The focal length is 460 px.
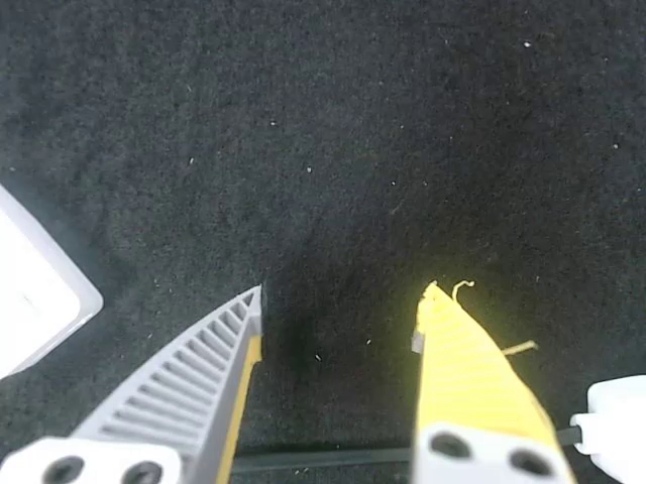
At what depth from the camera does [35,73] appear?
14.1 centimetres

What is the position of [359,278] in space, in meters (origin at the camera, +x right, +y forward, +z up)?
(0.016, 0.148, -0.014)

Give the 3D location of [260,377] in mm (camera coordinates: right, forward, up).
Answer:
(-16, 143, -44)

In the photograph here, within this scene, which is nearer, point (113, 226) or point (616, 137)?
point (113, 226)

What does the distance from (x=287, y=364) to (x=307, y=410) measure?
0.052ft

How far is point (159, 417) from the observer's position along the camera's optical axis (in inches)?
3.25

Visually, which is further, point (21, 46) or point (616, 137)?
point (616, 137)

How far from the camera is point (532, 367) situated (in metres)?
0.152

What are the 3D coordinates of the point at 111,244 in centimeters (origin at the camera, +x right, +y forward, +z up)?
(-6.1, 14.1, -0.3)

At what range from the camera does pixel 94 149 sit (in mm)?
142

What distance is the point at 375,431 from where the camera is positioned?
0.146 m

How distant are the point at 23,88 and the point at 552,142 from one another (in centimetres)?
17.3

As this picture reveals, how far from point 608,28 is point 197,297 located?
172 millimetres

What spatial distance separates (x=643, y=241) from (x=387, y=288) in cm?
9.3

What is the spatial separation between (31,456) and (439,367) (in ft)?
0.249

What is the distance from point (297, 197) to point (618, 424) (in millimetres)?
121

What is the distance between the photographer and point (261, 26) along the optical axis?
150mm

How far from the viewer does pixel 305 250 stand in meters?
0.147

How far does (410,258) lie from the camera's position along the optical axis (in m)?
0.151

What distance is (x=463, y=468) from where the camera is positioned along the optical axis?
0.070 metres
